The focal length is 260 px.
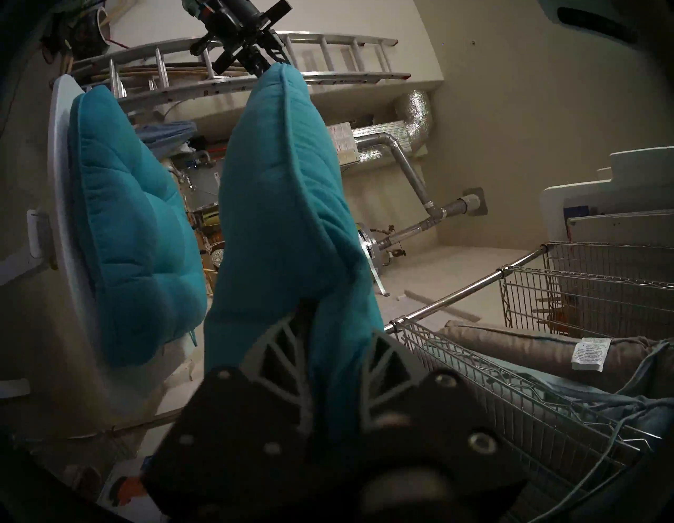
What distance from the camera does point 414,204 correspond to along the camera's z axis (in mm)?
3169

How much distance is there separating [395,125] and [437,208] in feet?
2.982

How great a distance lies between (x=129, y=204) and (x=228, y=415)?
0.452 metres

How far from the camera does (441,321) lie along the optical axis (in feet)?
5.161

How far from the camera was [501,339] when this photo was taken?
1.597 feet

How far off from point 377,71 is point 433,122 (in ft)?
3.309

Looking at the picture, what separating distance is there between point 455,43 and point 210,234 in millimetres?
2831

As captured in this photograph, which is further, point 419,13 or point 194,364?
point 419,13

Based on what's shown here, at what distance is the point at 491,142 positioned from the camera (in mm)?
2146

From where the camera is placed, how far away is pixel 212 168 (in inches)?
77.38

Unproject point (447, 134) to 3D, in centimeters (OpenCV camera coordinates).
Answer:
(119.7, -127.1, 257.1)

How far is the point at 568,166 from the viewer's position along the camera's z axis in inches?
62.22

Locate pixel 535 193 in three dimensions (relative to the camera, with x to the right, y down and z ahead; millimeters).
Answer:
(1681, -514, 1918)

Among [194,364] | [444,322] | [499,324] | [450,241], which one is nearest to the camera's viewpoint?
[499,324]

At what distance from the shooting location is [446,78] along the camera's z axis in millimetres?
2306

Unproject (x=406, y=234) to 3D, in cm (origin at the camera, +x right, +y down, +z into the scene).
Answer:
(76.5, -21.8, 267.0)

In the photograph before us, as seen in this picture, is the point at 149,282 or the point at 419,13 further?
the point at 419,13

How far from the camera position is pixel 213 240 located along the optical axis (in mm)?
2109

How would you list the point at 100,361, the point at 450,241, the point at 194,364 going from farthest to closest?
1. the point at 450,241
2. the point at 194,364
3. the point at 100,361

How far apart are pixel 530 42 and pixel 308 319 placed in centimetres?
256.1

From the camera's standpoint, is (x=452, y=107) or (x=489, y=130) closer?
(x=489, y=130)

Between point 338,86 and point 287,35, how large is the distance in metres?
0.568

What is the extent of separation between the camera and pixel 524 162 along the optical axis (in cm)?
192.3
